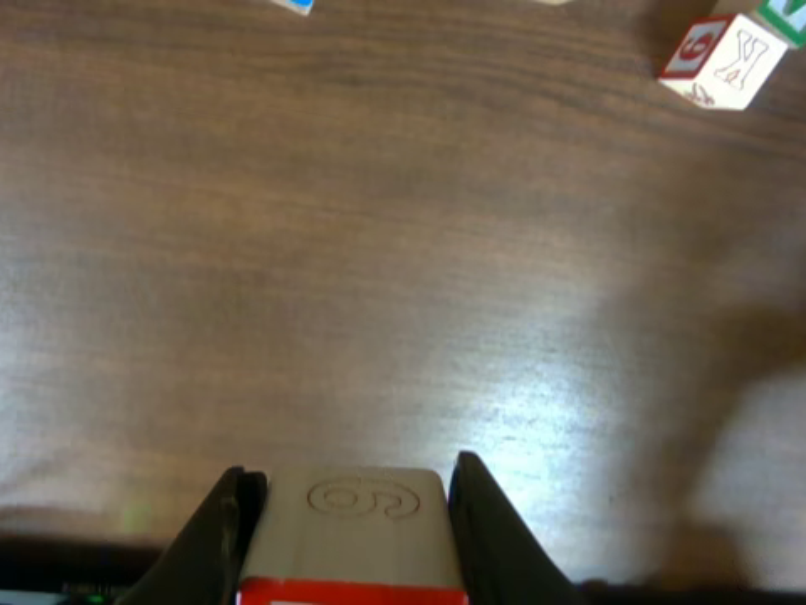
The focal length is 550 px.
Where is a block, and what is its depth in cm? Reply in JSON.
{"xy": [726, 59], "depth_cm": 23.9}
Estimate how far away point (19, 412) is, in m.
0.316
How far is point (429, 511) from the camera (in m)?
0.086
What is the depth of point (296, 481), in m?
0.093
